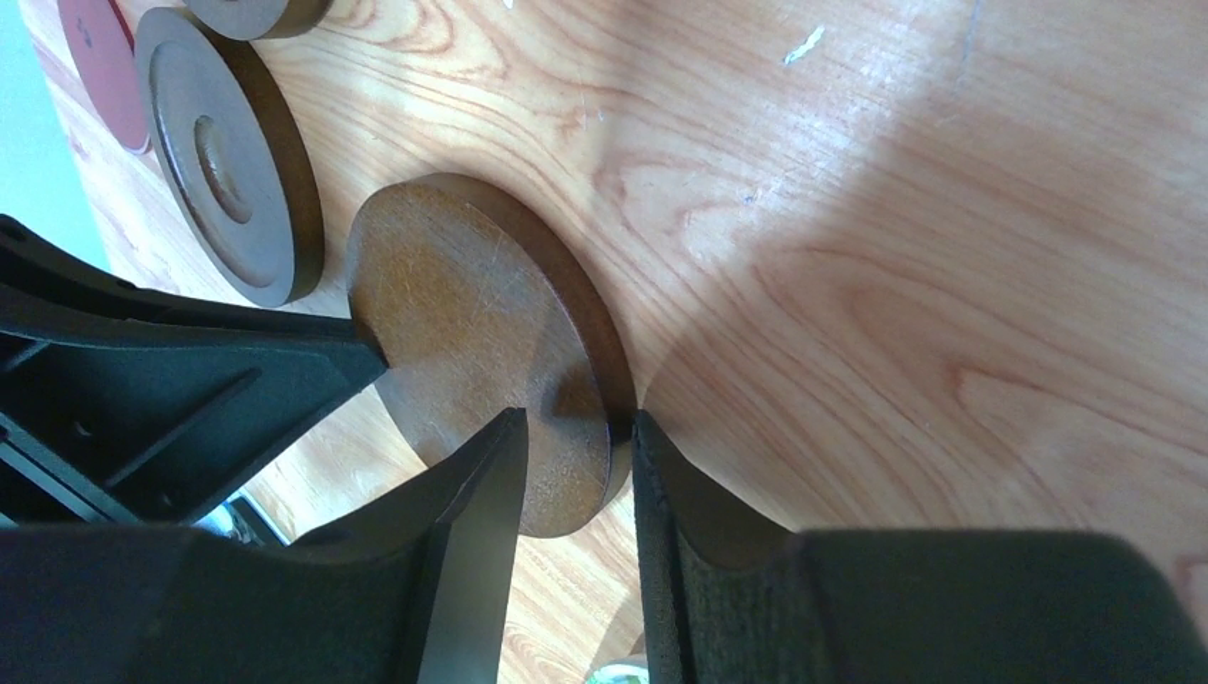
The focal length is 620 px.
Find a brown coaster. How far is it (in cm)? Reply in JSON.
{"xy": [480, 307], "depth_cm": 15.7}
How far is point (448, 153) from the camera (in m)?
0.157
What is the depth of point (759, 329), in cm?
12.0
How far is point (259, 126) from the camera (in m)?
0.193
